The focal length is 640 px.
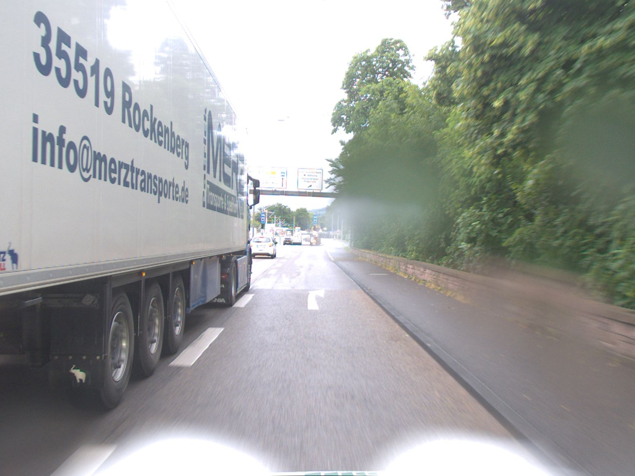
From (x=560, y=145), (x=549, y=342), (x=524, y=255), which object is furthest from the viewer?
(x=524, y=255)

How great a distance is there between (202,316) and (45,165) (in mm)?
8473

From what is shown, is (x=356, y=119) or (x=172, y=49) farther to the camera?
(x=356, y=119)

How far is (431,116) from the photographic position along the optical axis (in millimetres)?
24970

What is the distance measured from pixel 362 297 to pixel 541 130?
6.12m

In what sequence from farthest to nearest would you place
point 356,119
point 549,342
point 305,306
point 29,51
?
point 356,119 > point 305,306 > point 549,342 > point 29,51

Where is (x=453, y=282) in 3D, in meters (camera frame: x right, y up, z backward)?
(3.46, -1.08, -16.28)

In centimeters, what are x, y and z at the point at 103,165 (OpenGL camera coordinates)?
(-158, 51, -475)

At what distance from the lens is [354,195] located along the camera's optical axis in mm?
42973

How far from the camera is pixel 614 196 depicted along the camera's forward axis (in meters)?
9.49

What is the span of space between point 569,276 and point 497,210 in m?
4.82

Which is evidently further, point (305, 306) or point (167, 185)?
point (305, 306)

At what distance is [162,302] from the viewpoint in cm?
720

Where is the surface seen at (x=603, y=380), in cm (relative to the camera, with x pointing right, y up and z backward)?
(292, -139, -653)

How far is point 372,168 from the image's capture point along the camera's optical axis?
27.2 meters

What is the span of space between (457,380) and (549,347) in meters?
2.20

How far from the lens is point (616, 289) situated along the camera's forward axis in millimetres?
9280

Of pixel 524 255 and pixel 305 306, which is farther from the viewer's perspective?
pixel 524 255

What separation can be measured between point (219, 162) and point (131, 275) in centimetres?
556

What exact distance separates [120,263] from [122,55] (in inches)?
64.1

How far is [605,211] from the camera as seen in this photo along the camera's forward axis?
9414mm

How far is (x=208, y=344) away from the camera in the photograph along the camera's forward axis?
351 inches

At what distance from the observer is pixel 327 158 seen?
54701 millimetres
